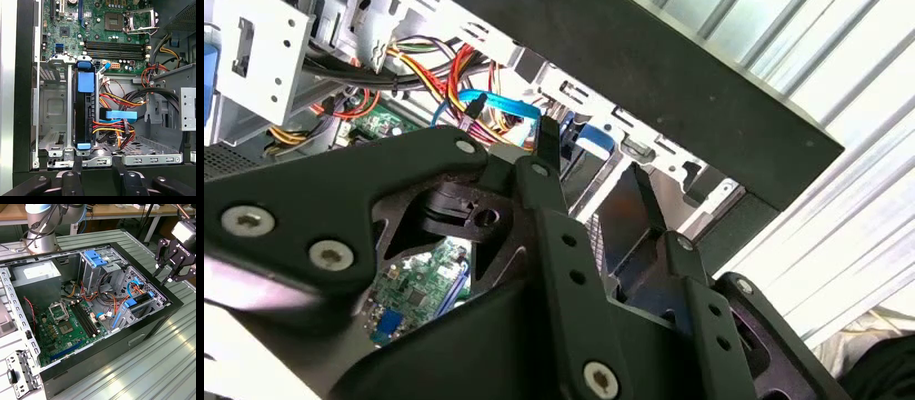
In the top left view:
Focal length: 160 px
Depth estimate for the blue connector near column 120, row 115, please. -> Approximately 18.0 centimeters
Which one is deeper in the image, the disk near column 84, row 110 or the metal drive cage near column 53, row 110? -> The metal drive cage
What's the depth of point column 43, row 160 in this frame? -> Approximately 18.4 centimeters
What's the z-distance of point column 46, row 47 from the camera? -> Approximately 33.6 centimeters
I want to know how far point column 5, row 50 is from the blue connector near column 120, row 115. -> Approximately 30.4 centimeters
